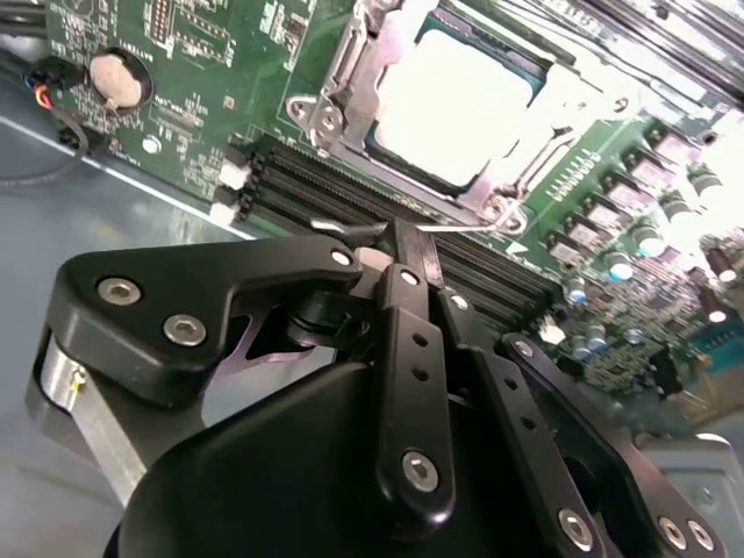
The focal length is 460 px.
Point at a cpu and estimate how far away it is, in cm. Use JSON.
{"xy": [456, 98], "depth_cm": 15.0}
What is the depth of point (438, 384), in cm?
8.5
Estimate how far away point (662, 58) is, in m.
0.137
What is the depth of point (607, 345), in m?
0.222
